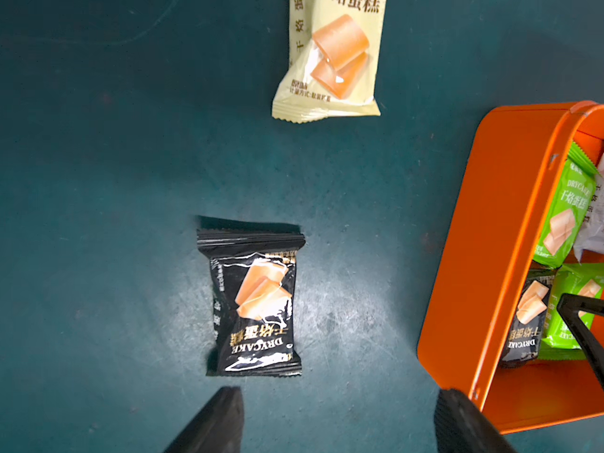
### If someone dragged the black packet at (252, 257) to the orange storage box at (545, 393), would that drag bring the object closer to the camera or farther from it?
Farther

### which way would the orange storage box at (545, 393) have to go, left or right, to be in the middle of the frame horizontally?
Left

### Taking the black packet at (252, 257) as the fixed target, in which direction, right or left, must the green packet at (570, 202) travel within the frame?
Left

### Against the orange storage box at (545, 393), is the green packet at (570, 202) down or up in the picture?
Up

